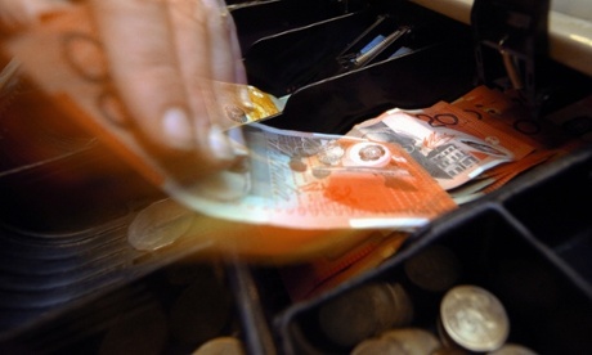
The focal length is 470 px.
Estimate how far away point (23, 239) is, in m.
0.217
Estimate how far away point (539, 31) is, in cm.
16.9
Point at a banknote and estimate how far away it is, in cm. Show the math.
Location: (324, 183)
Edges: (165, 185), (445, 193)
Size in the image = √((445 - 165)² + (193 - 185)²) = 280 px
Physical size ≈ 11.6 cm
Distance = focal length × physical size / size in the image = 470 × 11.6 / 280 = 19.5 cm
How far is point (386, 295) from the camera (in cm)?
16.3
